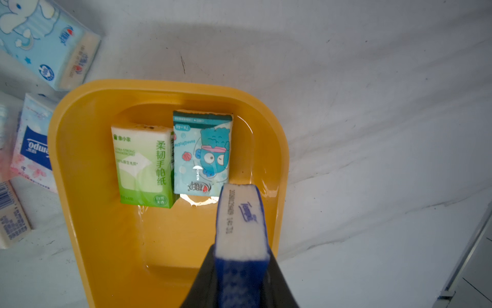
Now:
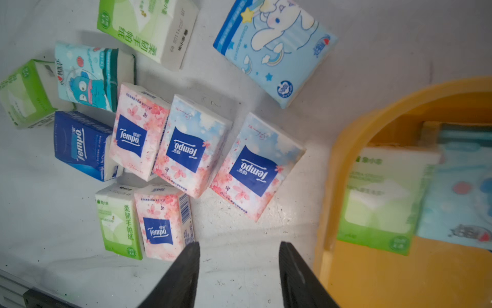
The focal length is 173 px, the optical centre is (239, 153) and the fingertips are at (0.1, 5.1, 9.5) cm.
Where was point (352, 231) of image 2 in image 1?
[129, 195]
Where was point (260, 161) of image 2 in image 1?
[44, 139]
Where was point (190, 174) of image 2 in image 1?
out of view
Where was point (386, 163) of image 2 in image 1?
[133, 140]
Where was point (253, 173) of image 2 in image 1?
[42, 151]
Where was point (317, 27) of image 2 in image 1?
[58, 17]
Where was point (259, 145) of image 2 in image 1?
[39, 125]
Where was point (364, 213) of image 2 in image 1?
[131, 180]
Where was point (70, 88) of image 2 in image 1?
out of view
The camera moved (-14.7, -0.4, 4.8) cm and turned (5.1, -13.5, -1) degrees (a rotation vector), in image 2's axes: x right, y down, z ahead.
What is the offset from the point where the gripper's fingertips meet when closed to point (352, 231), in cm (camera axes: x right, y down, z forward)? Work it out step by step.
Match in image 1: (129, 195)
Lens distortion: small
Corrected for the turn = (129, 195) rotated by (-5.1, 13.5, 1) degrees = (177, 205)
Parallax in x = 177 − 352 = -175 px
Pixels from centre = 177 − 239 = -62 px
Depth = (focal length × move right − pixels from centre × move ahead) ÷ parallax = (173 × (-14.7) − (-62) × 4.8) ÷ (-175) = (-2543.1 − (-297.6)) ÷ (-175) = -2245.5 ÷ (-175) = 12.8 cm
Right of the camera ≈ 8.4 cm
Down from the camera ≈ 5.4 cm
From the fingertips = (right, down, depth) − fingertips = (8.4, 5.4, 12.8) − (0.1, 5.1, 9.5) = (8.3, 0.3, 3.3) cm
Would closing now pinch that exact spot? no
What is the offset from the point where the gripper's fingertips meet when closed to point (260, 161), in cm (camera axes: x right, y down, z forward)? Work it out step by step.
Match in image 1: (44, 139)
Lens distortion: small
Corrected for the turn = (44, 139) rotated by (-5.1, 13.5, 1) degrees = (119, 153)
Parallax in x = 119 − 260 = -141 px
Pixels from centre = 119 − 239 = -120 px
Depth = (focal length × move right − pixels from centre × move ahead) ÷ parallax = (173 × (-14.7) − (-120) × 4.8) ÷ (-141) = (-2543.1 − (-576)) ÷ (-141) = -1967.1 ÷ (-141) = 14.0 cm
Right of the camera = (x − centre x) × depth ÷ focal length = (260 − 239) × 14.0 ÷ 173 = 1.7 cm
Down from the camera = (y − centre y) × depth ÷ focal length = (161 − 153) × 14.0 ÷ 173 = 0.6 cm
From the fingertips = (right, down, depth) − fingertips = (1.7, 0.6, 14.0) − (0.1, 5.1, 9.5) = (1.6, -4.5, 4.5) cm
Would closing now pinch that exact spot? no
